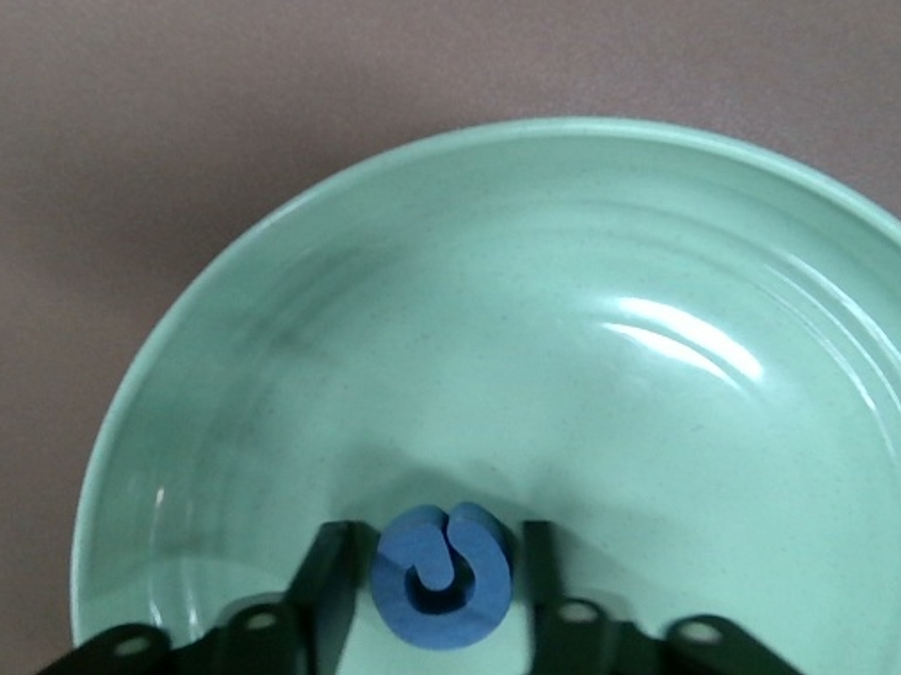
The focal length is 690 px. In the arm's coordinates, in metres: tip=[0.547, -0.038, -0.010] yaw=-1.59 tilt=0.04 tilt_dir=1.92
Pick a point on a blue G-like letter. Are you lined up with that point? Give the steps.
Blue G-like letter: at (437, 581)
Going straight down, the gripper lands at: (436, 558)
Gap right in the image ≈ 0.002 m
Gap up in the image ≈ 0.004 m
Image right, in the arm's axes = (cos(yaw), sin(yaw)) = (cos(-1.59), sin(-1.59)) = (-0.019, -1.000)
Image up, in the arm's axes = (-sin(yaw), cos(yaw)) = (1.000, -0.019)
Move = gap right × image right + gap up × image up = 0.002 × (-0.019, -1.000) + 0.004 × (1.000, -0.019) = (0.004, -0.002) m
Goal = tip + move = (0.547, -0.038) + (0.004, -0.002) = (0.551, -0.040) m
Distance to move = √(0.004² + (-0.002)²) = 0.004 m
Lined up (within 0.02 m)? 0.004 < 0.02, so yes
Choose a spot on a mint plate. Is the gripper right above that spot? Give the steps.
Mint plate: at (656, 341)
Going straight down, the gripper lands at: (436, 558)
Gap right in the image ≈ 0.049 m
Gap up in the image ≈ 0.054 m
Image right, in the arm's axes = (cos(yaw), sin(yaw)) = (cos(-1.59), sin(-1.59)) = (-0.019, -1.000)
Image up, in the arm's axes = (-sin(yaw), cos(yaw)) = (1.000, -0.019)
Move = gap right × image right + gap up × image up = 0.049 × (-0.019, -1.000) + 0.054 × (1.000, -0.019) = (0.053, -0.050) m
Goal = tip + move = (0.547, -0.038) + (0.053, -0.050) = (0.600, -0.088) m
Distance to move = √(0.053² + (-0.050)²) = 0.073 m
Lined up (within 0.02 m)? 0.073 ≥ 0.02, so no
